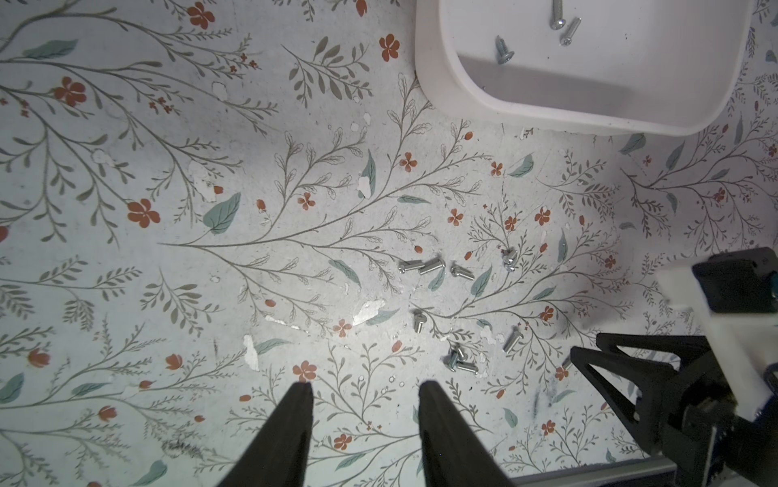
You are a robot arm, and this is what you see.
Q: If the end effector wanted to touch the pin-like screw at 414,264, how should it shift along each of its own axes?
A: Using the gripper's own axes, the move from the fingertips to the pin-like screw at 414,264 is 0.037 m to the right, 0.032 m down and 0.135 m forward.
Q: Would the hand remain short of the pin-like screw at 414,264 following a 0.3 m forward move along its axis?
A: no
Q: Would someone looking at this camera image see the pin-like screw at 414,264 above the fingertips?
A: Yes.
